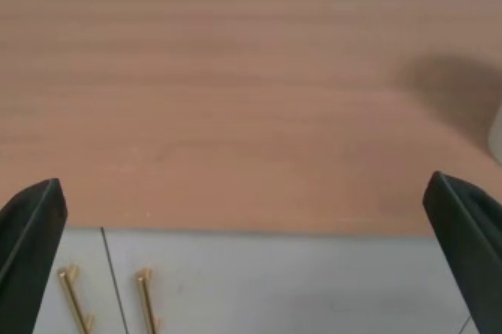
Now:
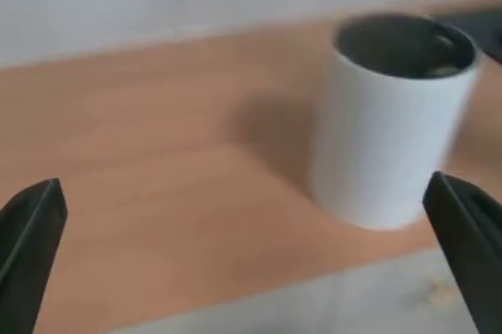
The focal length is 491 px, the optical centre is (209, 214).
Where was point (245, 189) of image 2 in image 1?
[408, 130]
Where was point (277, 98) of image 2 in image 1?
[463, 58]
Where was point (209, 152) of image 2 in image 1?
[373, 91]
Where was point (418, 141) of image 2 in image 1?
out of view
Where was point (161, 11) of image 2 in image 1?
out of view
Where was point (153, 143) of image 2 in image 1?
[313, 73]
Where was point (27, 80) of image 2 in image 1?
[197, 7]
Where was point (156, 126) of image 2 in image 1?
[319, 61]
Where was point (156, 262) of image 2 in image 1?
[293, 174]
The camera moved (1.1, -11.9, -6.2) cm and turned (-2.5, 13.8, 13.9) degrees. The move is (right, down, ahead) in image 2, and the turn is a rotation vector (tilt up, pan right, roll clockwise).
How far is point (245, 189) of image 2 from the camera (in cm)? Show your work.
In image 1: (408, 130)
Lens distortion: small
Without the rotation = (408, 130) rotated by (2.5, -13.8, -13.9) degrees = (256, 84)
Shift in y = 84 - 189 = -105 px
Pixels from centre = 84 - 214 = -130 px
Depth = (focal length · move down - pixels from centre · move ahead) / shift = (491 · (-11.9) - (-130) · (-6.2)) / (-105) = (-5842.9 - 806) / (-105) = -6648.9 / (-105) = 63.3 cm
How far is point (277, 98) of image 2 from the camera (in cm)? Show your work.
In image 1: (463, 58)
Lens distortion: small
Without the rotation = (463, 58) rotated by (2.5, -13.8, -13.9) degrees = (288, 8)
Shift in y = 8 - 98 = -90 px
Pixels from centre = 8 - 214 = -206 px
Depth = (focal length · move down - pixels from centre · move ahead) / shift = (491 · (-11.9) - (-206) · (-6.2)) / (-90) = (-5842.9 - 1277.2) / (-90) = -7120.1 / (-90) = 79.1 cm
